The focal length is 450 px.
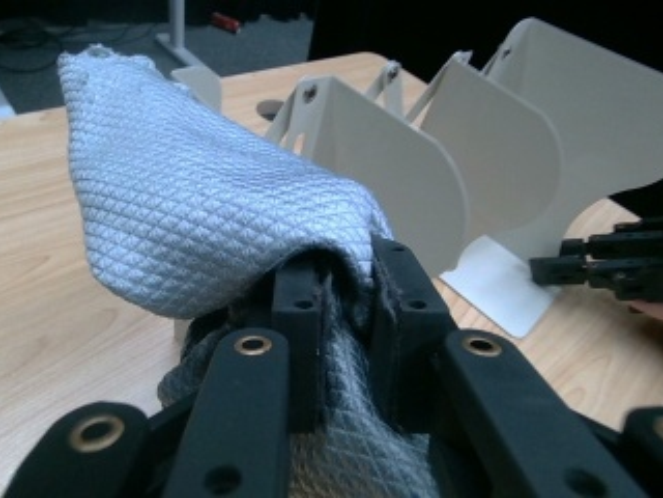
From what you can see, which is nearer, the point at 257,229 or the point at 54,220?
the point at 257,229

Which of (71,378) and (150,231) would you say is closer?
(150,231)

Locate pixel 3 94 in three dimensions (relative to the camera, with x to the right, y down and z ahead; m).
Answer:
(-1.034, -0.486, 1.329)

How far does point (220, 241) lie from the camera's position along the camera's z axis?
8.7 cm

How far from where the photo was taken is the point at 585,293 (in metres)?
0.401

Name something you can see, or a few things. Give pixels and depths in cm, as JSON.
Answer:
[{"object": "grey quilted cloth", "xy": [189, 196], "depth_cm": 8.9}]

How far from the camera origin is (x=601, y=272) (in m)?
0.342

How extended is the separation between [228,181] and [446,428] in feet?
0.202

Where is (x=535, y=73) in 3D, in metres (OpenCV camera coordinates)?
(0.145, -0.126, 0.333)

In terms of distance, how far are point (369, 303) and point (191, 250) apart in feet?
0.125

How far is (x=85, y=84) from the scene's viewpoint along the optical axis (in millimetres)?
120

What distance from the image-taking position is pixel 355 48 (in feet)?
4.403

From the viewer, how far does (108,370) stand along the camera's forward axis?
0.247m

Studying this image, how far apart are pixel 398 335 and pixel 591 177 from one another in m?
0.313

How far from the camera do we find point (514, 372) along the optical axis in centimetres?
6.7

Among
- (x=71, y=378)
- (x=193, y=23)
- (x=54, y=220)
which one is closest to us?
(x=71, y=378)

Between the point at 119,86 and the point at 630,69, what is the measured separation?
307mm

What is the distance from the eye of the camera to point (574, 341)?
0.359 meters
